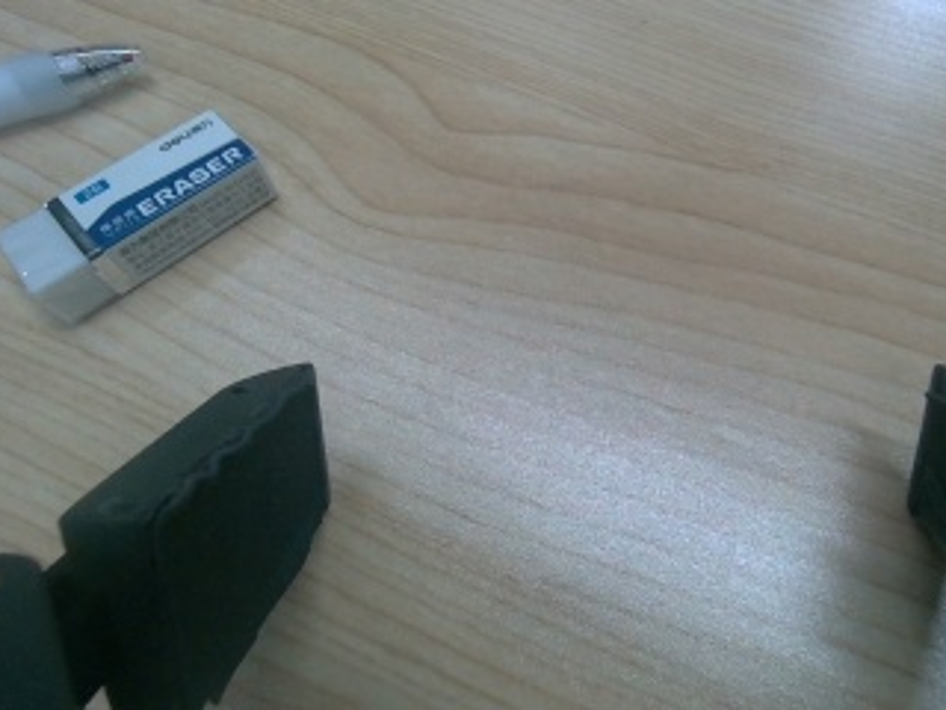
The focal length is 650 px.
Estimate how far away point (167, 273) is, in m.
0.119
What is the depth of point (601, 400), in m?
0.107
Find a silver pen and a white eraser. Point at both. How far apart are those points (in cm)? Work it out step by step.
Silver pen: at (25, 90), depth ~ 13.1 cm
White eraser: at (134, 208), depth ~ 11.2 cm
Offset across the image ~ 4.5 cm
Depth offset = 13.1 - 11.2 = 1.9 cm
Straight-line distance = sqrt(offset across the image**2 + depth offset**2) = sqrt(4.5**2 + 1.9**2) = 4.9 cm
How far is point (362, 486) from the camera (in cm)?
10.1
